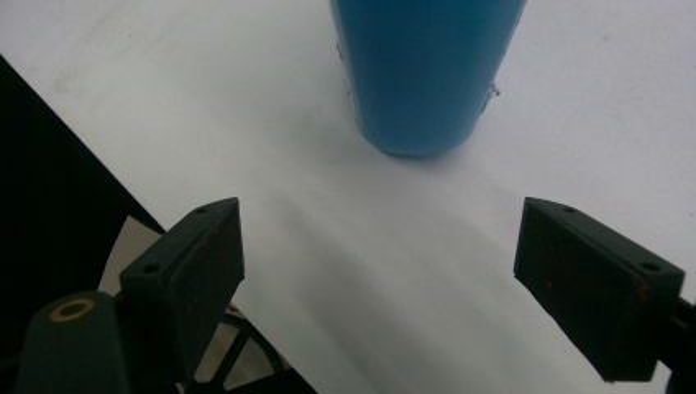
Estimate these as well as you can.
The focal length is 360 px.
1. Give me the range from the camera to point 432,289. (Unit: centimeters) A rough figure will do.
12
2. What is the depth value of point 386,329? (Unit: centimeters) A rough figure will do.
12
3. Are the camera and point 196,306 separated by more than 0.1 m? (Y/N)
N.
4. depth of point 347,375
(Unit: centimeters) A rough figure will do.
12
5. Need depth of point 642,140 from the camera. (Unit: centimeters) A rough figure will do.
12
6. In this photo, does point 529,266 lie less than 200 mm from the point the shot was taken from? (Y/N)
Y.
